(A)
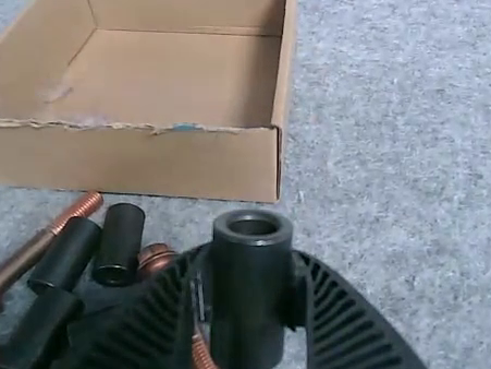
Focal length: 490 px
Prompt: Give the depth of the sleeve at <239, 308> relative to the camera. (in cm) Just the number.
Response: 11.9

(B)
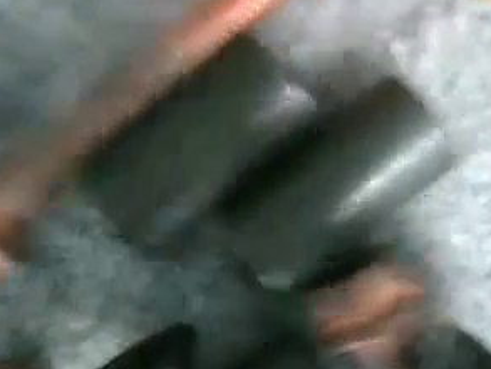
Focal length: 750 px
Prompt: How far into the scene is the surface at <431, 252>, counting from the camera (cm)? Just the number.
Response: 11.9

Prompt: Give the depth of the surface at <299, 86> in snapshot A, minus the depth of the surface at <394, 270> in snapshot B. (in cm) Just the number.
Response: 19.0

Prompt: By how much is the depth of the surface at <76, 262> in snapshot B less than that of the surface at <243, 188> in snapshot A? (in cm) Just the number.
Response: 11.2

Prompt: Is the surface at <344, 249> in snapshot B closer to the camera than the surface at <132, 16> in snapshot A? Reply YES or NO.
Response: YES.

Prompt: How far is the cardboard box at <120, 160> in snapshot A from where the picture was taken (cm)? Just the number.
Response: 22.9

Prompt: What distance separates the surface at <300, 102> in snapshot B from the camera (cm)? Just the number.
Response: 10.6

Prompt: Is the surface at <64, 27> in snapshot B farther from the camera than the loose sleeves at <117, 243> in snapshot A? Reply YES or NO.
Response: NO.

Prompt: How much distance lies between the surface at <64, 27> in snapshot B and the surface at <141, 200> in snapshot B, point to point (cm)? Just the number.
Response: 3.4

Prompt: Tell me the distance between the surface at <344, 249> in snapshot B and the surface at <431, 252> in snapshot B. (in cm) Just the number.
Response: 1.7

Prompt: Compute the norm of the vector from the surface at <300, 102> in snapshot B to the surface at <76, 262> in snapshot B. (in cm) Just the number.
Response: 4.6

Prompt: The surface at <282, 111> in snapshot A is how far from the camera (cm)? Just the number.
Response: 21.2

